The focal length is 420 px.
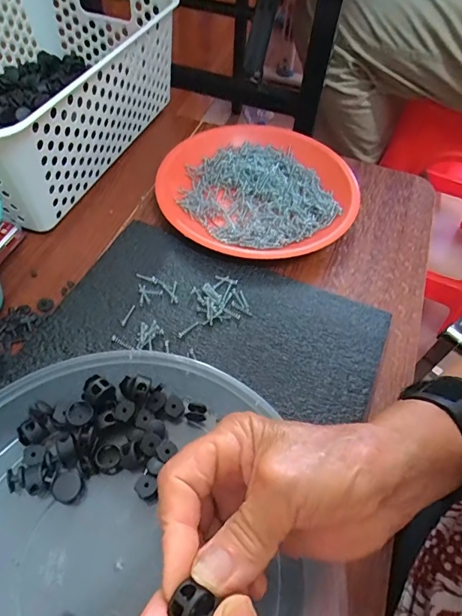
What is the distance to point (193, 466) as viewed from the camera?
0.192 meters

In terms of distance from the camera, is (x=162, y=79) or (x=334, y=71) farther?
(x=334, y=71)

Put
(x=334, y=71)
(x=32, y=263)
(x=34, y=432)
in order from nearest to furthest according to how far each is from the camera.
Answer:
(x=34, y=432) → (x=32, y=263) → (x=334, y=71)

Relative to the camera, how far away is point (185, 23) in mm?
1338

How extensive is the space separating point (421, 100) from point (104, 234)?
1.802 ft

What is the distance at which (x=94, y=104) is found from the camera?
0.371 metres

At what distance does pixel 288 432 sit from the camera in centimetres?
19.7

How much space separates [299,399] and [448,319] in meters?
0.781

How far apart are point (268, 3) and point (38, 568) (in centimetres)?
65.2

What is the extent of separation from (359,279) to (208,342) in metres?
0.156

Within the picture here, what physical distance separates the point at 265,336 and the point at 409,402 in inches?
4.91

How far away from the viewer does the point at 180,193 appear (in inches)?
16.31

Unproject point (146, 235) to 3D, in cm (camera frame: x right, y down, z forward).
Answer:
(-7.9, -6.7, 38.7)

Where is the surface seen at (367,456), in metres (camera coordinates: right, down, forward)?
(0.061, 0.067, 0.186)

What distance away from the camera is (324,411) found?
0.969 ft

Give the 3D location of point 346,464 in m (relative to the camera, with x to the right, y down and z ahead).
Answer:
(0.050, 0.068, 0.181)

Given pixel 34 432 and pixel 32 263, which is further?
pixel 32 263

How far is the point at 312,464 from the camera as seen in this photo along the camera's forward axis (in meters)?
0.179

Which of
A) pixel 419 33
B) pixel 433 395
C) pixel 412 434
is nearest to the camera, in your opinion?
pixel 412 434

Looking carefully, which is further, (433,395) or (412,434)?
(433,395)

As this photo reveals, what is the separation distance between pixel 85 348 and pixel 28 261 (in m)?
0.115

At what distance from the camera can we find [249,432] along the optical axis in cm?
20.3

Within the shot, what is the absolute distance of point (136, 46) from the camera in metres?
0.399
